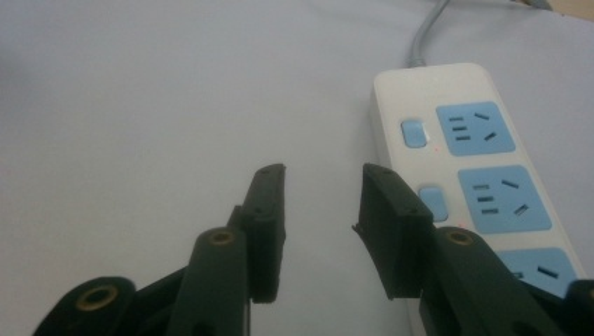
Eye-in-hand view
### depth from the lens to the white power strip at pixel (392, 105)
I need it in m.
approximately 0.180m

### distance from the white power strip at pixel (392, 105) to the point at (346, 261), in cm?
approximately 9.4cm

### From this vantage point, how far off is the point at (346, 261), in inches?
approximately 6.6in

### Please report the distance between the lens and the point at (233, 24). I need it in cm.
approximately 27.3cm

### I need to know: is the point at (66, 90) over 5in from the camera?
yep

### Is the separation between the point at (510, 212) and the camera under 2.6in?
nope

